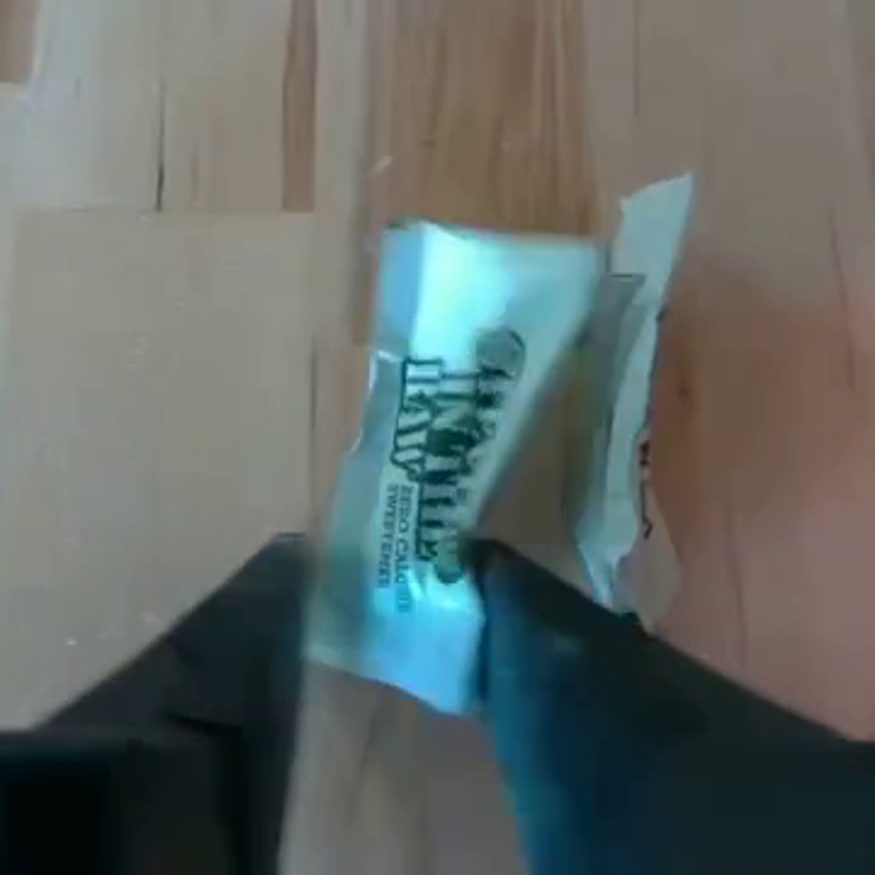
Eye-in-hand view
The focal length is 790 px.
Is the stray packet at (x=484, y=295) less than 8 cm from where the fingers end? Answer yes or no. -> yes
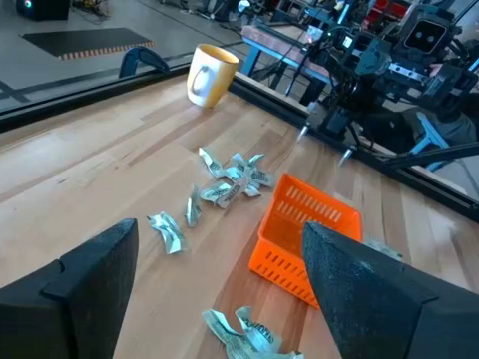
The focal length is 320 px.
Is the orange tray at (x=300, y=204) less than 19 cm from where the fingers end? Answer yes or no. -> no
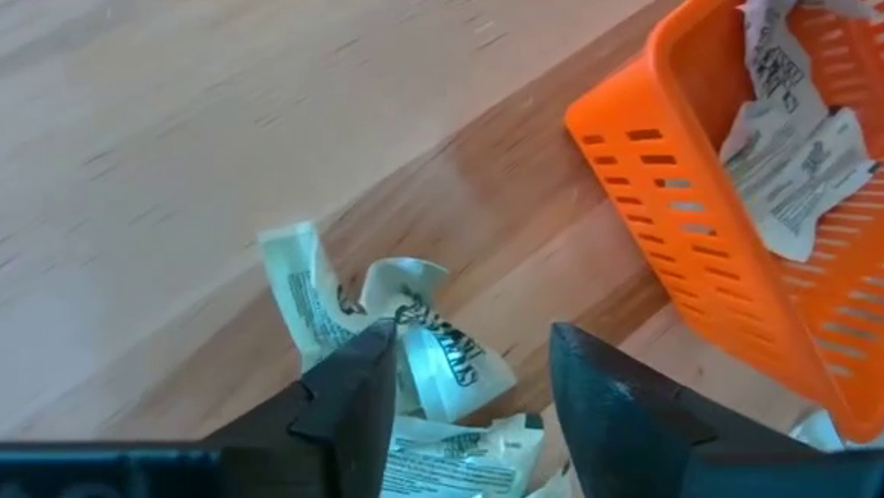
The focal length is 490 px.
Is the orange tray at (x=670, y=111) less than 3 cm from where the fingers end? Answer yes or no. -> no
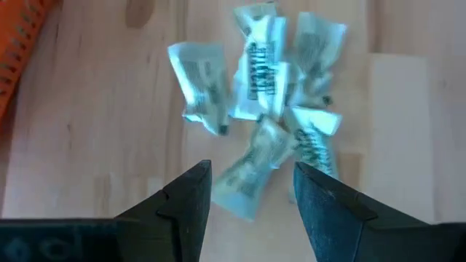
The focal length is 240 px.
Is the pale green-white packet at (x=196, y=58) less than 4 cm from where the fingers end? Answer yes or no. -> no
